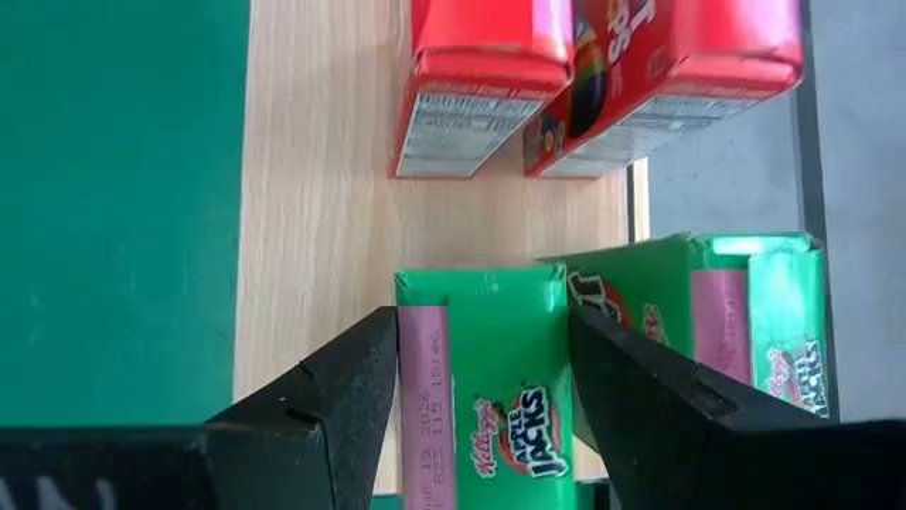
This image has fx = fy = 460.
Measured sideways from the fingers, the position of the green box at (487, 397) is 0.002 m left.
